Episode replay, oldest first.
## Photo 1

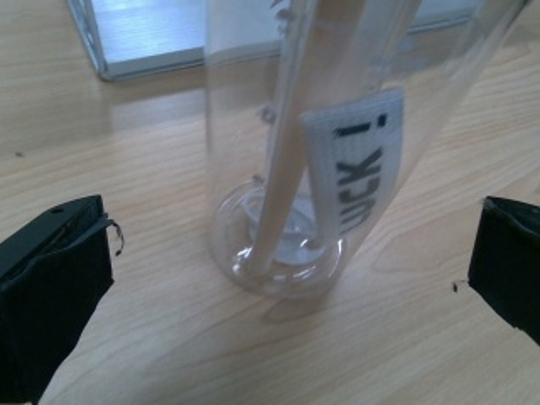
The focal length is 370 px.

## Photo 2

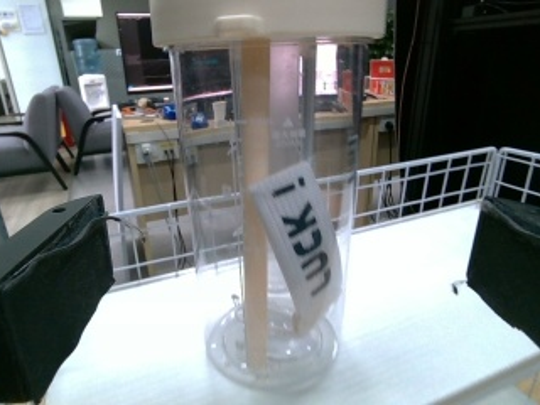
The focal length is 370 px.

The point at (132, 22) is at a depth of one hundred seventy-one centimetres.
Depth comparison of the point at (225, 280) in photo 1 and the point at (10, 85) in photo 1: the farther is the point at (10, 85) in photo 1.
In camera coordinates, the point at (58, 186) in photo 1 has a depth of nineteen centimetres.
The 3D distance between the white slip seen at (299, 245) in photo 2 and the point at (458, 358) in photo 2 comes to ten centimetres.
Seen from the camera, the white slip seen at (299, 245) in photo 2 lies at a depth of fourteen centimetres.
